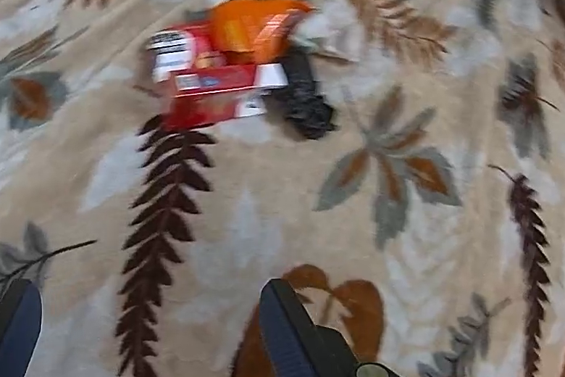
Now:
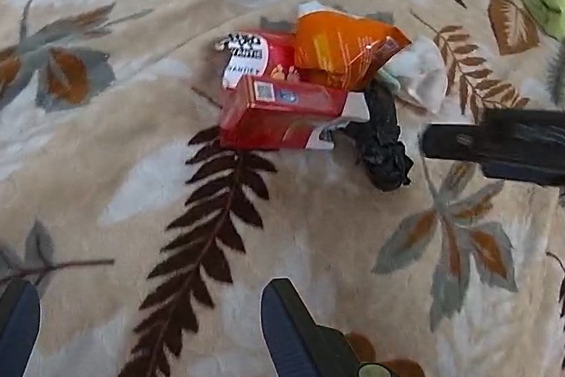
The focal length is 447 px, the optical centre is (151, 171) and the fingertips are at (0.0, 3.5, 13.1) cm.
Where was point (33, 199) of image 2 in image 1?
[22, 205]
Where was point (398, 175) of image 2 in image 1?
[323, 124]
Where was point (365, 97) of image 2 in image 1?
[280, 65]
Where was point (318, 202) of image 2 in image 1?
[256, 160]
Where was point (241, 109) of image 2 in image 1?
[174, 99]
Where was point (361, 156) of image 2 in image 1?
[287, 114]
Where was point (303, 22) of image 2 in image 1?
[215, 13]
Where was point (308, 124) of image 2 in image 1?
[235, 98]
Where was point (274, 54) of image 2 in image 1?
[198, 43]
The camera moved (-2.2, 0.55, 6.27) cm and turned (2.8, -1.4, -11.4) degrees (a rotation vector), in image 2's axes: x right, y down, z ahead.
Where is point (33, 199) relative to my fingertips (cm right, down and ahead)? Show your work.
Same point in image 1: (22, 205)
Lens distortion: small
Without the rotation = (22, 205) rotated by (-2.8, 1.4, 11.4) degrees = (27, 202)
Shift in x = 27 - 33 = -6 px, too small to triangulate
Depth: about 26.3 cm
Right of the camera: about -7.1 cm
Down from the camera: about 1.7 cm
From the fingertips = (right, down, depth) - fingertips = (-7.1, 1.7, 26.3) - (0.0, 3.5, 13.1) = (-7.1, -1.8, 13.2) cm
Between the fingers? no
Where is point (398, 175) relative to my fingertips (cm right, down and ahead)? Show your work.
Same point in image 1: (323, 124)
Lens distortion: too large to triangulate
Depth: about 28.5 cm
Right of the camera: about 17.7 cm
Down from the camera: about 0.2 cm
From the fingertips = (right, down, depth) - fingertips = (17.7, 0.2, 28.5) - (0.0, 3.5, 13.1) = (17.7, -3.3, 15.4) cm
Between the fingers? no
